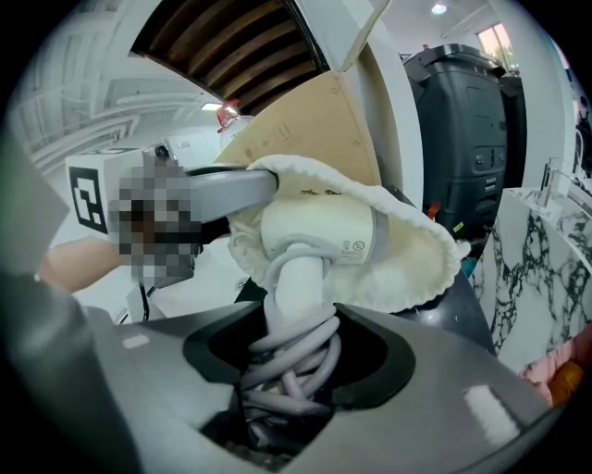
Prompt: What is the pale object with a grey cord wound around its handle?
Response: It is a hair dryer.

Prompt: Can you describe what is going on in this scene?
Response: A gripper in the foreground is close to a pale hair dryer with its cord wrapped around the handle, resting against an open cream cloth bag. Another gripper device with a black and white square marker is on the left, with a person's arm behind it. Dark wheeled bins and a marble-patterned surface are on the right.

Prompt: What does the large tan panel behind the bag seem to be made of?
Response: It seems to be made of cardboard.

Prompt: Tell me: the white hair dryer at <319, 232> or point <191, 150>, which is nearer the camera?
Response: the white hair dryer at <319, 232>

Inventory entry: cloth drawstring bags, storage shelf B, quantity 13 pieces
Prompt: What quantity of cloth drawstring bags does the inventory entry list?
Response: 13 pieces

